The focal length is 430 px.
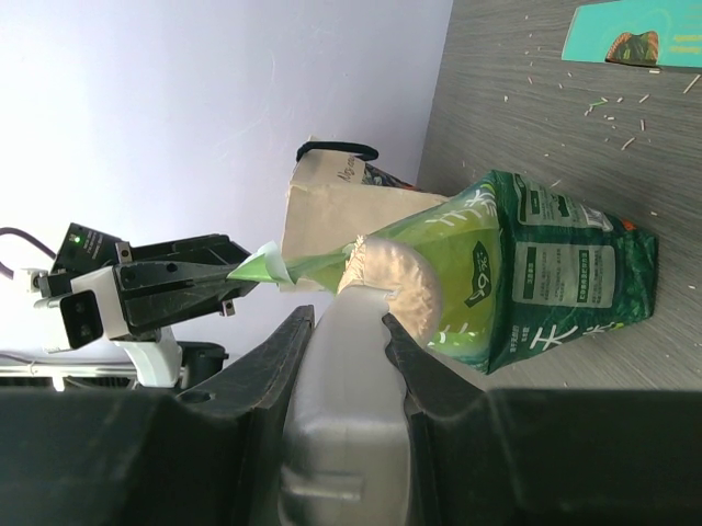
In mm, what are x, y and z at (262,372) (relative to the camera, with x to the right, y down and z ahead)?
(-18, 22, 87)

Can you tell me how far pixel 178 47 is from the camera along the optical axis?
2.491ft

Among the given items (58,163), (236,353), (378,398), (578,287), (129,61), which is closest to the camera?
(378,398)

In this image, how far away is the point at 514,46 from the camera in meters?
0.521

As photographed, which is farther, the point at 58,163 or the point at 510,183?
the point at 58,163

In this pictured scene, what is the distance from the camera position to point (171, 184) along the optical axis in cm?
86.5

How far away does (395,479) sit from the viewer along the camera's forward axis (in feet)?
0.234

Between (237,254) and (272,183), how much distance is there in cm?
53.5

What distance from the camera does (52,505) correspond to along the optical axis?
0.096 feet

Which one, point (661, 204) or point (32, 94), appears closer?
point (661, 204)

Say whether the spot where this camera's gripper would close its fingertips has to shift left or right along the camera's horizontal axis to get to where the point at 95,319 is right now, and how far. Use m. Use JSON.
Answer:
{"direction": "left", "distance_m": 0.195}

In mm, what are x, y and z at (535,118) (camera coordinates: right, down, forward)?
(200, -157, 467)

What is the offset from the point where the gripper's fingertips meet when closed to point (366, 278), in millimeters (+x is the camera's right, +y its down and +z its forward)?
(9, -11, 30)

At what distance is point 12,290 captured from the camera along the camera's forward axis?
0.905 meters

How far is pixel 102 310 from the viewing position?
1.086 feet

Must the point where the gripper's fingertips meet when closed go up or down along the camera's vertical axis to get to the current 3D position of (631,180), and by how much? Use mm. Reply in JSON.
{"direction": "up", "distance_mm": 83}

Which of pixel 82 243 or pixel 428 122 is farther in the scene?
pixel 428 122

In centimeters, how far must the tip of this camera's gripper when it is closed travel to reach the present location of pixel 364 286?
2.5

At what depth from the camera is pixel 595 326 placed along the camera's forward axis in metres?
0.319

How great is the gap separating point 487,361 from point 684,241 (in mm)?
156

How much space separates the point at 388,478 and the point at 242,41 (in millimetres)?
848

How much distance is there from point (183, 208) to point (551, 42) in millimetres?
723

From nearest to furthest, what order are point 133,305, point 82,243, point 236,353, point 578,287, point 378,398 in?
1. point 378,398
2. point 578,287
3. point 133,305
4. point 82,243
5. point 236,353

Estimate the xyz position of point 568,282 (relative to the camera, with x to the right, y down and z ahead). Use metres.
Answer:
(0.155, 0.014, 0.307)

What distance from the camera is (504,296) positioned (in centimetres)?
31.0

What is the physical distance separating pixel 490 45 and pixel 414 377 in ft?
2.027

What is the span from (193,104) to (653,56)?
0.745 m
